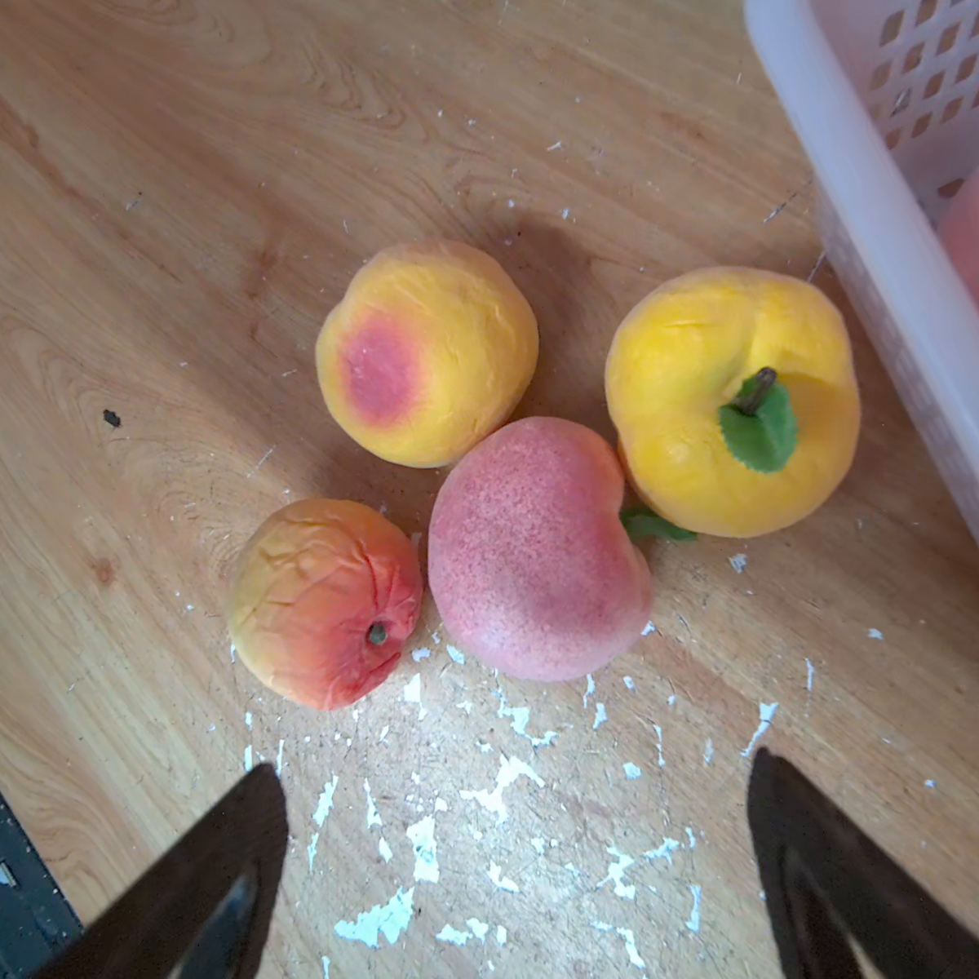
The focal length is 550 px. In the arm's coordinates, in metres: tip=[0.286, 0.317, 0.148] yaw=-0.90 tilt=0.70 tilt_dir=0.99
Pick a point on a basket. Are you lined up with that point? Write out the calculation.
Basket: pixel (938, 356)
Going straight down, the gripper lands at: (605, 681)
Gap right in the picture: about 0.080 m
Gap up in the picture: about 0.076 m
Picture right, in the arm's axes = (cos(yaw), sin(yaw)) = (cos(-0.90), sin(-0.90)) = (0.622, -0.783)
Picture up, in the arm's axes = (-sin(yaw), cos(yaw)) = (0.783, 0.622)
Move = gap right * picture right + gap up * picture up = 0.080 * (0.622, -0.783) + 0.076 * (0.783, 0.622) = (0.109, -0.015) m
Goal = tip + move = (0.286, 0.317) + (0.109, -0.015) = (0.395, 0.302) m
Length of the move = sqrt(0.109^2 + (-0.015)^2) = 0.110 m
Lined up (within 0.02 m)? 0.110 >= 0.02, so no
